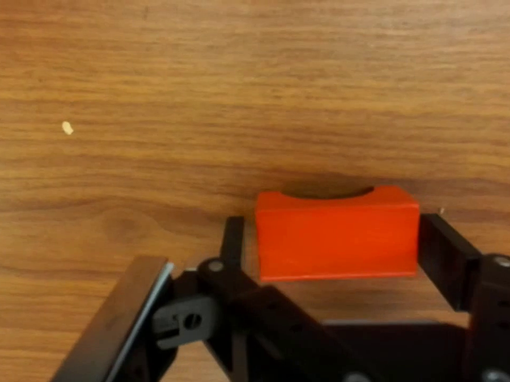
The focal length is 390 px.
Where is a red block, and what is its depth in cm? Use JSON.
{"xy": [338, 241], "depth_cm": 15.0}
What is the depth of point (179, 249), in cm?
18.2
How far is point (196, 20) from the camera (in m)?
0.160
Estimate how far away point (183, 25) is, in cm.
16.1
